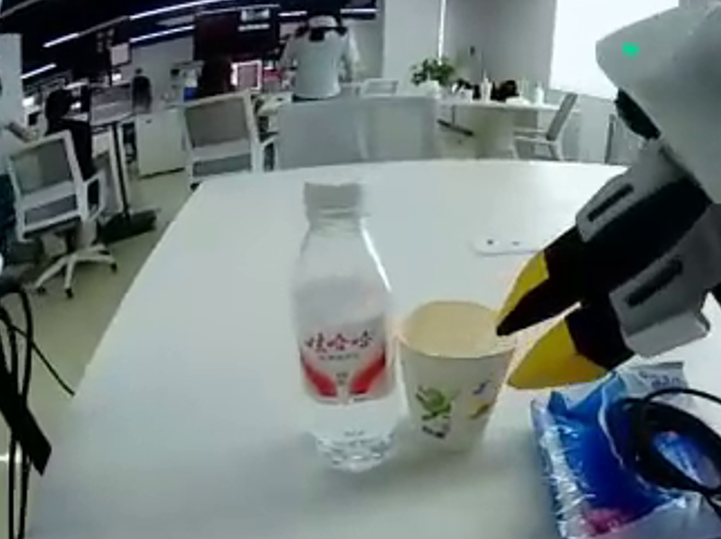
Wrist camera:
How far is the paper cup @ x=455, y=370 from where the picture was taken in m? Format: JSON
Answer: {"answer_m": 0.25}
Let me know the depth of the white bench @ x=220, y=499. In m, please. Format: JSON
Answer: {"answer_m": 0.26}
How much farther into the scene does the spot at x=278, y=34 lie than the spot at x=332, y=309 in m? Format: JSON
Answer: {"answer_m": 2.91}
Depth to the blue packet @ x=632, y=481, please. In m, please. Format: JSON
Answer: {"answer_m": 0.20}
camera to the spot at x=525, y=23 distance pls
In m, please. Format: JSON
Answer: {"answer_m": 4.59}
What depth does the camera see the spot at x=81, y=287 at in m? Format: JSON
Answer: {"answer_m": 2.60}
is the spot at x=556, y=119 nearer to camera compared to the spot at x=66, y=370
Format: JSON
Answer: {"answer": false}
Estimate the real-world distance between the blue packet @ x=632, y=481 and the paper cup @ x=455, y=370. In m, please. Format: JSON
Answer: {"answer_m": 0.12}
